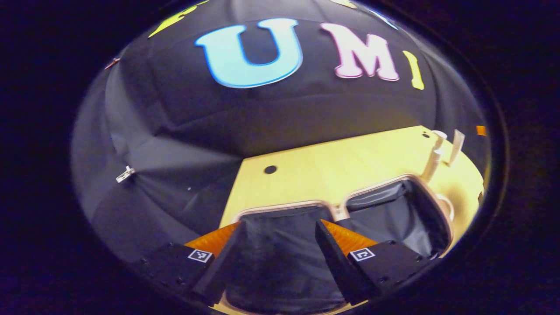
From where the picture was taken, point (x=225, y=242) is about 0.092 m away.
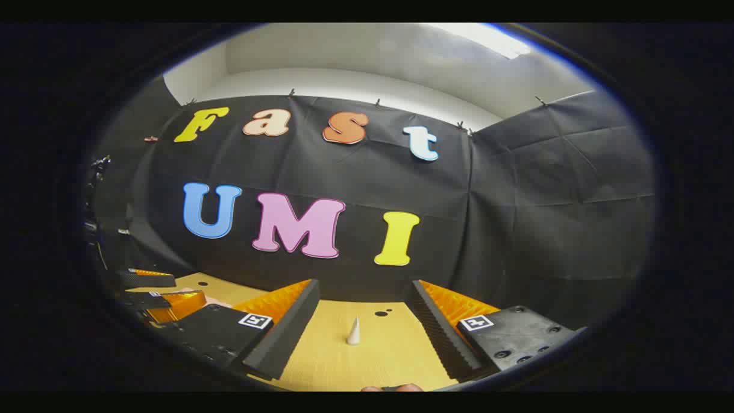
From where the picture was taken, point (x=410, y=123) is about 0.898 m away.
